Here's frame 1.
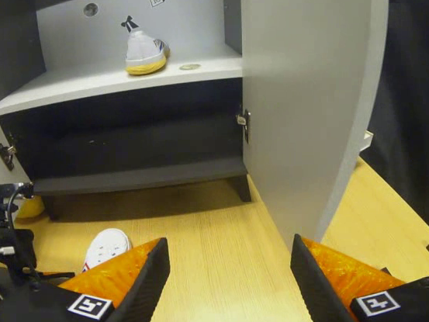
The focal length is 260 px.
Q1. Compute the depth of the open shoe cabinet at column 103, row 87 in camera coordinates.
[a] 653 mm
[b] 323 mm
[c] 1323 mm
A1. [b]

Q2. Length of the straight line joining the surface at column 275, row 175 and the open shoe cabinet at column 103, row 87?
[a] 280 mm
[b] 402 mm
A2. [a]

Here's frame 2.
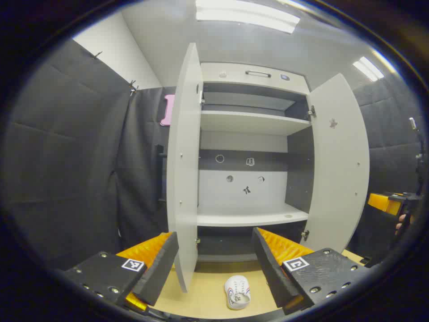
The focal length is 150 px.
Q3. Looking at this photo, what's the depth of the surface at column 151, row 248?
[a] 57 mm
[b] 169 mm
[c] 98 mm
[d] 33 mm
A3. [c]

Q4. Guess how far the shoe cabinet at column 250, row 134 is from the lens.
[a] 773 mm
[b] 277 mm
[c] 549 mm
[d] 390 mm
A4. [a]

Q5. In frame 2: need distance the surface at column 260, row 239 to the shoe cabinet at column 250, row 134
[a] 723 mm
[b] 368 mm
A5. [a]

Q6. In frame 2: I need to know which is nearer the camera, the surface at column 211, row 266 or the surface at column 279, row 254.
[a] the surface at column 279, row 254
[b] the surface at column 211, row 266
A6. [a]

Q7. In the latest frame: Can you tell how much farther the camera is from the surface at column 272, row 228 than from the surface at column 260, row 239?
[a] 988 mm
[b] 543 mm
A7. [b]

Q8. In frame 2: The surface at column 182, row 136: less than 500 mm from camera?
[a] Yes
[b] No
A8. [a]

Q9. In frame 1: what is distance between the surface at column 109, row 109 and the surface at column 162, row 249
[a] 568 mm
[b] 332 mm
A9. [a]

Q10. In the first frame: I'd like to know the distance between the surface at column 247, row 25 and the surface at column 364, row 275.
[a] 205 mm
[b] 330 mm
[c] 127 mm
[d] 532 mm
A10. [b]

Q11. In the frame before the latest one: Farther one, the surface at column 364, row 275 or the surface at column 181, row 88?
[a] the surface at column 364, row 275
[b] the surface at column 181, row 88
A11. [b]

